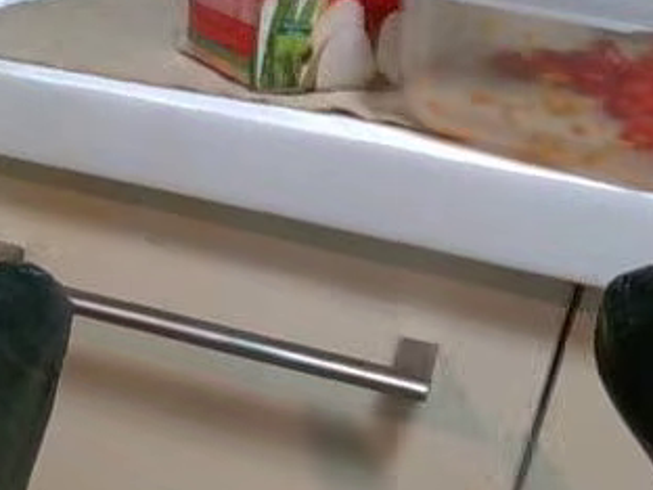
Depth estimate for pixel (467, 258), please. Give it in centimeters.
Roughly 31.1 cm

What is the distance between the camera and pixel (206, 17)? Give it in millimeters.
Roughly 308 mm

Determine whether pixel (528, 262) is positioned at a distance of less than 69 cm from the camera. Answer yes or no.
Yes

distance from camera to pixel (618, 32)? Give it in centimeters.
Roughly 24.8 cm

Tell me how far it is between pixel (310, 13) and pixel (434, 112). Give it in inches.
Roughly 2.4 in

